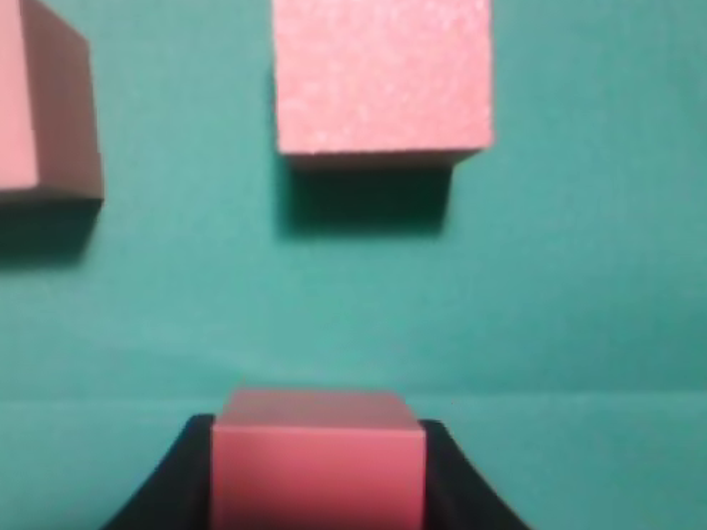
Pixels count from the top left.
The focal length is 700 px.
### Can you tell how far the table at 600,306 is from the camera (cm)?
13.6 centimeters

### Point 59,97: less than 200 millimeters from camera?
yes

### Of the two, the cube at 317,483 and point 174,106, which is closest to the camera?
the cube at 317,483

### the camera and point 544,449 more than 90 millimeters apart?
yes

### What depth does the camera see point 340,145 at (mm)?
102 millimeters

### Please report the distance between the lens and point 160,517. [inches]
3.3 inches

